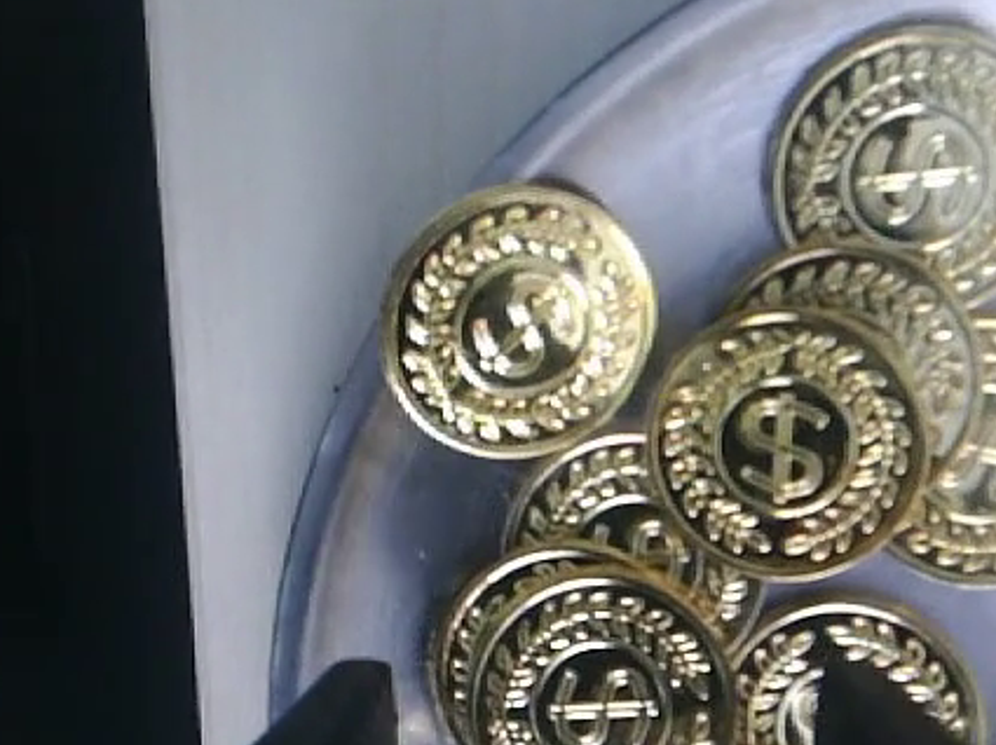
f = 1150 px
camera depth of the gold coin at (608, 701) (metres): 0.147
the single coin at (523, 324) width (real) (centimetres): 3.4
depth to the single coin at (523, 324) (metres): 0.141
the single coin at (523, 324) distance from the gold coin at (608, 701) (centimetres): 4.9
